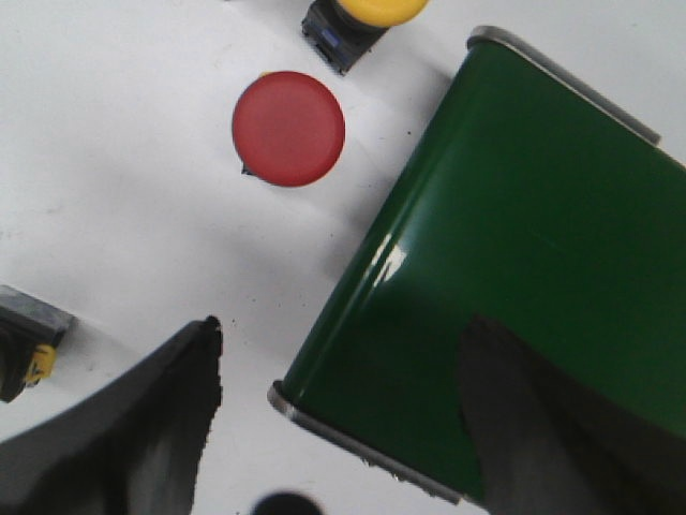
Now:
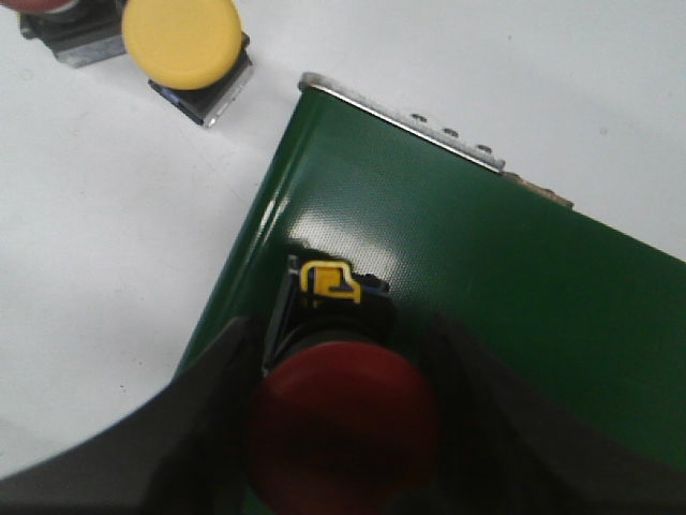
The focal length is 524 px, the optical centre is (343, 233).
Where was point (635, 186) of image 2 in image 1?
out of view
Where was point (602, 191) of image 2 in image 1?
out of view
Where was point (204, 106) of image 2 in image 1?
[360, 51]
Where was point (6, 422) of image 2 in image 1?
[119, 339]
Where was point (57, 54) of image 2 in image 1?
out of view
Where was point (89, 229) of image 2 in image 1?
[220, 160]
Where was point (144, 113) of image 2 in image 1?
[285, 53]
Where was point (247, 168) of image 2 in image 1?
[374, 121]
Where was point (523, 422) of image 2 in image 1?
on the gripper
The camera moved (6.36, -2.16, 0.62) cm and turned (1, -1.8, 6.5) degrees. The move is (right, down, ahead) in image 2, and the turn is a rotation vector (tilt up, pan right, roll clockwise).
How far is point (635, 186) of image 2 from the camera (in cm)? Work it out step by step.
Match in image 1: out of view, so can't triangulate
Depth by eye: about 28.0 cm
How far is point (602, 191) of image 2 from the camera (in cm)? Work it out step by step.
Match in image 1: out of view, so can't triangulate
Depth by eye: about 27.7 cm
